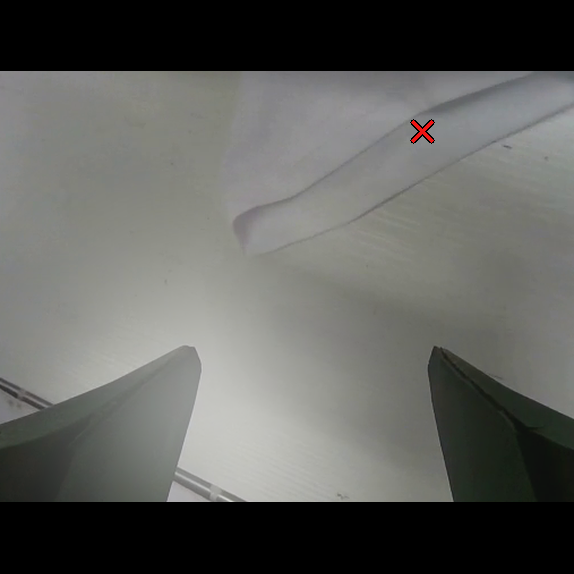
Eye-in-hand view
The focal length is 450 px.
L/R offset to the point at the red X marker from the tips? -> right by 4.0 cm
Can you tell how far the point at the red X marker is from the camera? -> roughly 16.5 cm
